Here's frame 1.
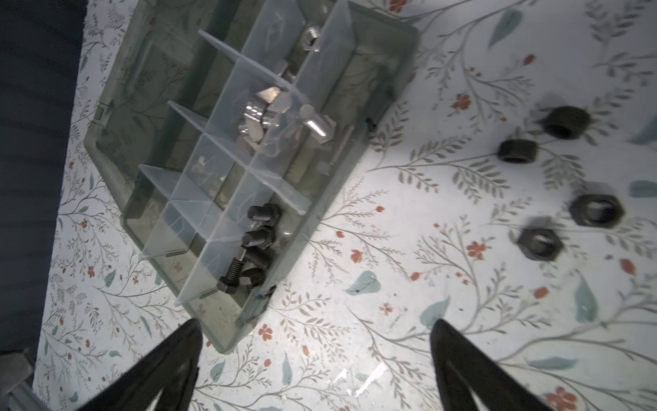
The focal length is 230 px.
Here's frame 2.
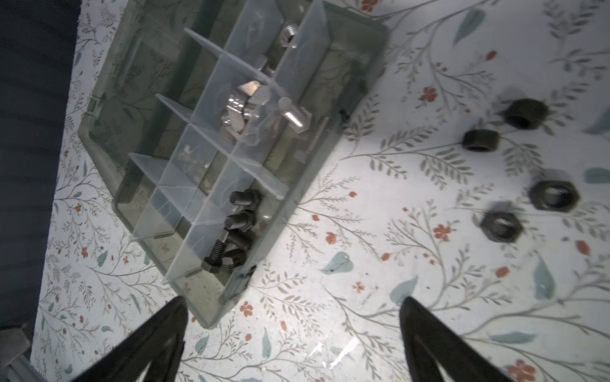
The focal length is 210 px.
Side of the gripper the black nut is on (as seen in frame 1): right
